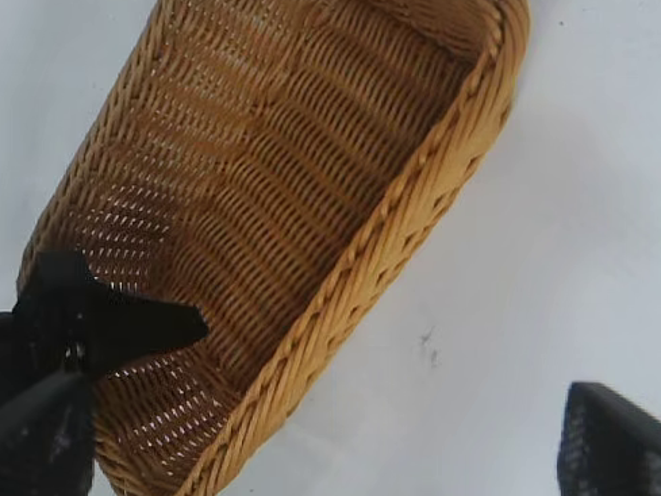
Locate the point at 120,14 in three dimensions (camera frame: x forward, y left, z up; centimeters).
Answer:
(47.5, 14.2, 15.9)

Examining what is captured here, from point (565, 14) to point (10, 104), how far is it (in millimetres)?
429

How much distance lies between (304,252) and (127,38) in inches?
8.34

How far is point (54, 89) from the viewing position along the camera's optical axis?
51.4 centimetres

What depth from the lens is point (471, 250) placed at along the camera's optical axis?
1.052 feet

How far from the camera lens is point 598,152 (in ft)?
0.958

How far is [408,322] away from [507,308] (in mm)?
50

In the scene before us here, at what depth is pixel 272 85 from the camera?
0.392 meters

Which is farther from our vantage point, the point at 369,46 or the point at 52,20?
the point at 52,20

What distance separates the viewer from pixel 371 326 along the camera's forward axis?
0.349 m

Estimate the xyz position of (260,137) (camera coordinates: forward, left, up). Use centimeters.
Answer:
(39.9, 4.1, 6.4)

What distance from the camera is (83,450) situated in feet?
0.386

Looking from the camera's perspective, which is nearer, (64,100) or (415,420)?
(415,420)

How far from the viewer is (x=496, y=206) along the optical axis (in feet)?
1.034

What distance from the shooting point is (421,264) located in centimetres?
33.5

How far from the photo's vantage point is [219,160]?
0.408m

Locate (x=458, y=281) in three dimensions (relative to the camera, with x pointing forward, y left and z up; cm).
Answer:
(32.4, -5.9, -1.6)

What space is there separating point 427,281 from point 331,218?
0.064 meters

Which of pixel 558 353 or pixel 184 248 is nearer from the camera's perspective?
pixel 558 353

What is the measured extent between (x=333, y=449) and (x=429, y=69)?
19.5cm
